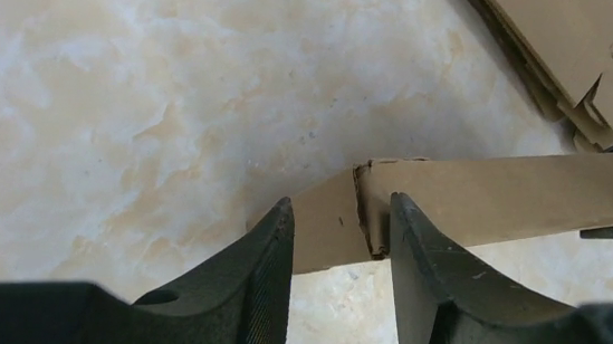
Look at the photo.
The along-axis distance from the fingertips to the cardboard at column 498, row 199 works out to 14 mm.
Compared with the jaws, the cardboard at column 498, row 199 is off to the right.
